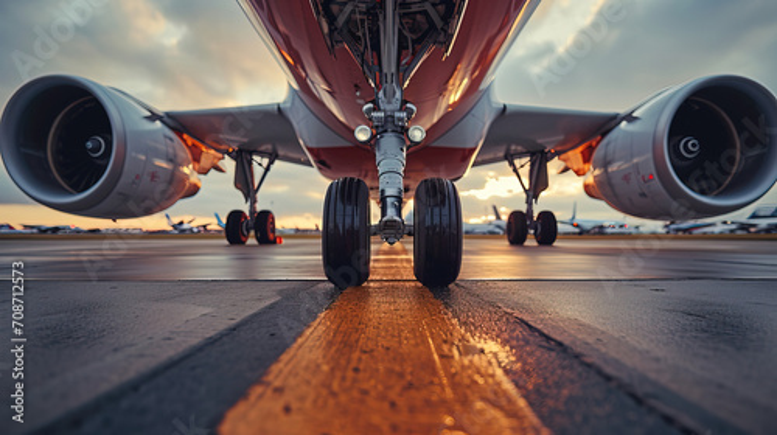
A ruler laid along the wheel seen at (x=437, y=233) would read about 0.827 metres.
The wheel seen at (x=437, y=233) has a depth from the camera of 2.920 metres.
